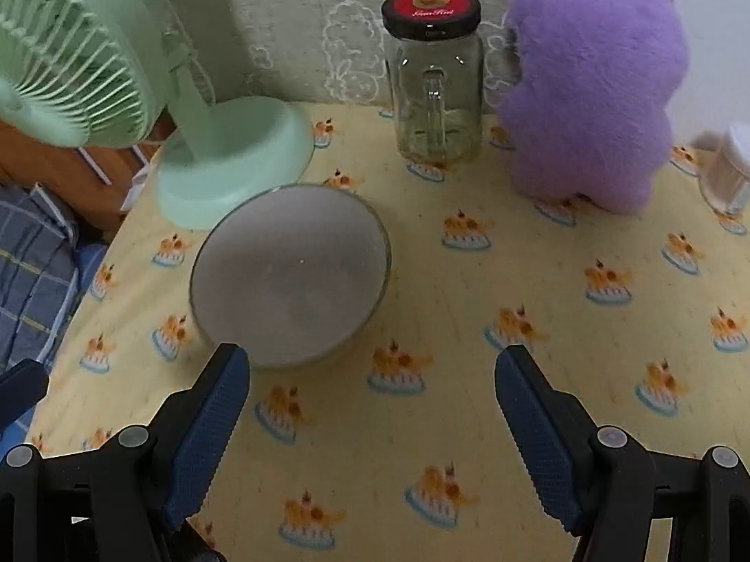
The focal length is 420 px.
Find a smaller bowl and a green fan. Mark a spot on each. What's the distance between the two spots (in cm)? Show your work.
Smaller bowl: at (291, 271), depth: about 29.3 cm
Green fan: at (62, 29), depth: about 15.2 cm
Gap across the image: about 16.3 cm
Depth gap = 29.3 - 15.2 = 14.1 cm
Straight-line distance = sqrt(gap across the image^2 + depth gap^2) = sqrt(16.3^2 + 14.1^2) = 21.6 cm
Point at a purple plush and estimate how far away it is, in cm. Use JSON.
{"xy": [593, 17], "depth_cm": 22.1}
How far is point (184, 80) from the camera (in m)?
0.307
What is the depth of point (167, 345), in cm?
30.3
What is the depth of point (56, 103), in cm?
18.9
